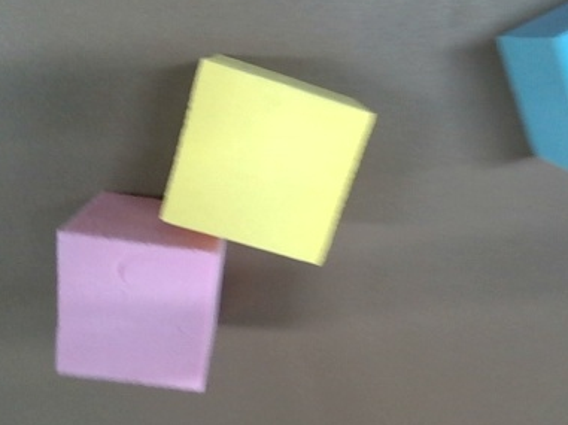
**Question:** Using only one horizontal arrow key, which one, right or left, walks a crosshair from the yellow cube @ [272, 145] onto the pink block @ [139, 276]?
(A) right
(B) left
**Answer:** B

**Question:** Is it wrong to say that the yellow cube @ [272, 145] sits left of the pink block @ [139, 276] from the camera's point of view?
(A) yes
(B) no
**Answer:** A

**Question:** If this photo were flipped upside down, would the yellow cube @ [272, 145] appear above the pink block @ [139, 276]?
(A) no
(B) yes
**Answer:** A

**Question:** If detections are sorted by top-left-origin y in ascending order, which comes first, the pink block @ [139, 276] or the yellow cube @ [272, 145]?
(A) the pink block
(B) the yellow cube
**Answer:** B

